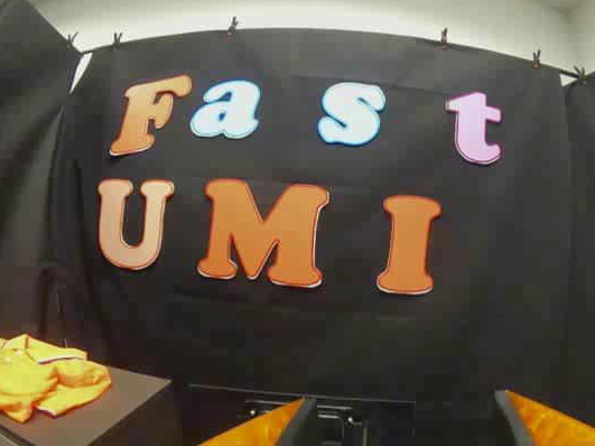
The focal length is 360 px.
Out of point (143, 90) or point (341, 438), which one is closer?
point (341, 438)

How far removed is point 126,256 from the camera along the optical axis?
112.1 centimetres

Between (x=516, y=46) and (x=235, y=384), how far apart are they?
1.895 meters

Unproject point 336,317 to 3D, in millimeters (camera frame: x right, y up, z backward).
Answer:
(104, -311, -1006)

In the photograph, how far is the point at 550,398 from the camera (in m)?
0.843

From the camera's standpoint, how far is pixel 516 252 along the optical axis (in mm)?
962

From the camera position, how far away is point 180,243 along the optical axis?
109.8 centimetres

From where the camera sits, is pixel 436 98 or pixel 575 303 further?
pixel 436 98

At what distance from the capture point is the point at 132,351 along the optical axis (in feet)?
3.613

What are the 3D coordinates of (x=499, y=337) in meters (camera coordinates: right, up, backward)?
(0.595, -0.407, -0.921)

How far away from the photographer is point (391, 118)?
3.563 feet

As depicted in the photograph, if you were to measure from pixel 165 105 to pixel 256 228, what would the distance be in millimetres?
637

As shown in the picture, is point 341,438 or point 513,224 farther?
point 513,224

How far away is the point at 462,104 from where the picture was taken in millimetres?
1070

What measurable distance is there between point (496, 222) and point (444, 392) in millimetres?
639

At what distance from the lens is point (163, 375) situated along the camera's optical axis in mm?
1073

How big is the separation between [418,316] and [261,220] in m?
0.564
